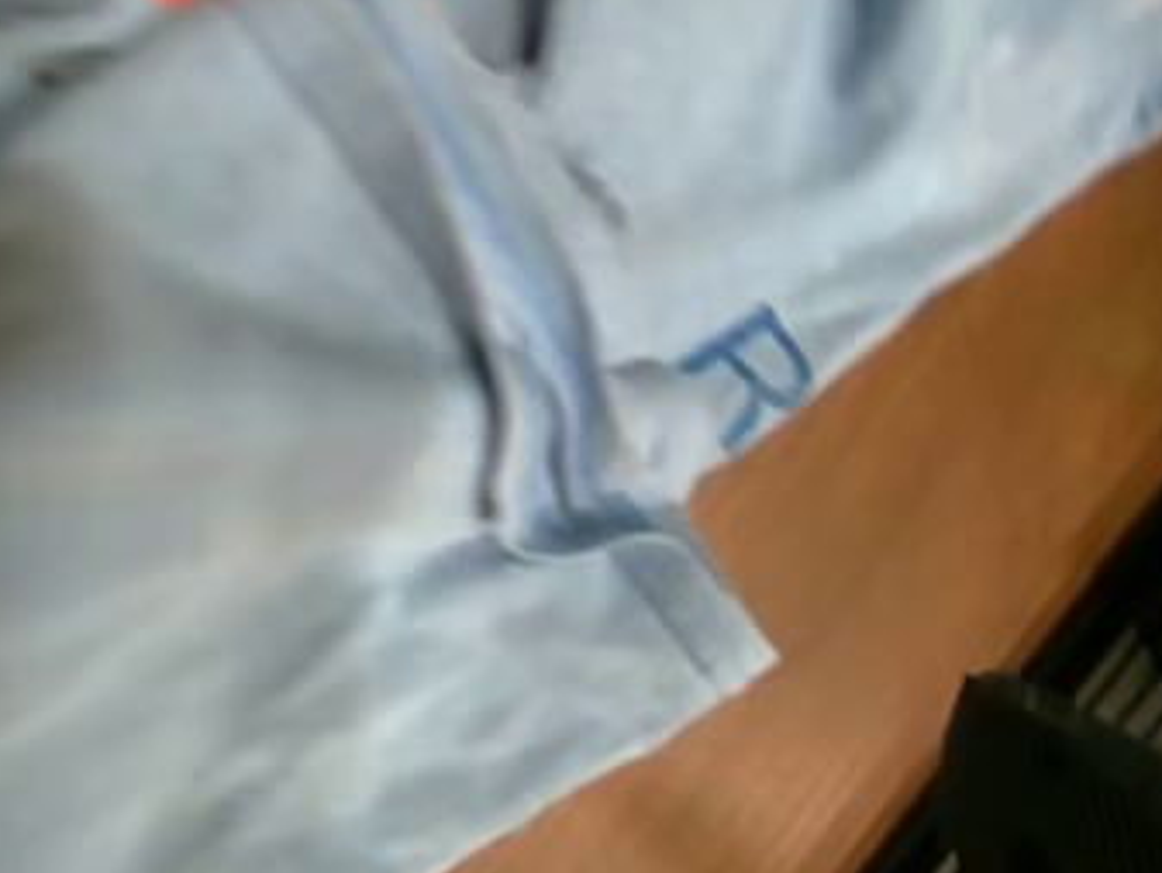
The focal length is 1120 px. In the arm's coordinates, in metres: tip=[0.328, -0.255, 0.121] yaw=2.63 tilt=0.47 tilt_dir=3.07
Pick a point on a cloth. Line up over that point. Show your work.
Cloth: at (163, 374)
Spot straight below the gripper: (141, 357)
Gap right in the image: about 0.004 m
Gap up in the image: about -0.003 m
Image right, in the arm's axes = (cos(yaw), sin(yaw)) = (cos(2.63), sin(2.63)) = (-0.872, 0.490)
Image up, in the arm's axes = (-sin(yaw), cos(yaw)) = (-0.490, -0.872)
Move = gap right * image right + gap up * image up = 0.004 * (-0.872, 0.490) + (-0.003) * (-0.490, -0.872) = (-0.002, 0.005) m
Goal = tip + move = (0.328, -0.255) + (-0.002, 0.005) = (0.326, -0.250) m
Distance to move = sqrt((-0.002)^2 + 0.005^2) = 0.005 m
Already lined up (within 0.02 m)? 0.005 < 0.02, so yes
